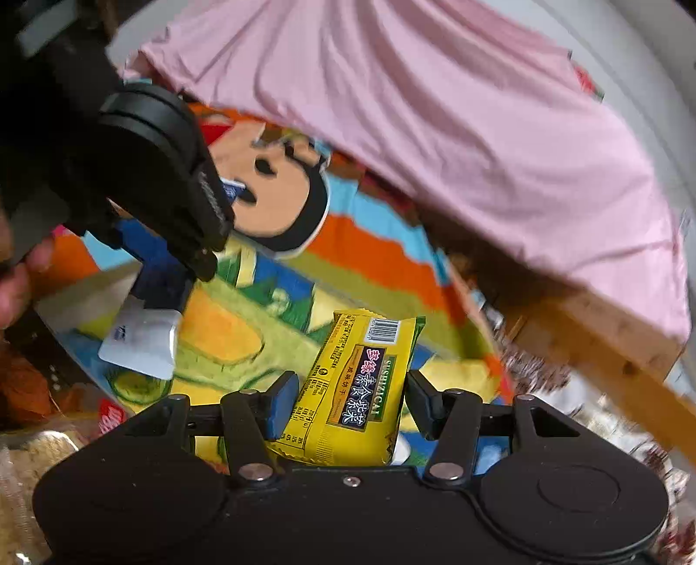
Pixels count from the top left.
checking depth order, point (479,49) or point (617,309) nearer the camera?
Point (617,309)
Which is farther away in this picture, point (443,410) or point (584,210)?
Point (584,210)
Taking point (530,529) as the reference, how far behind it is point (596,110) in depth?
Roughly 46.1 cm
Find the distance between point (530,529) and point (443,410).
Roughly 6.3 cm
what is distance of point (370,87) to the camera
Roughly 60.1 cm
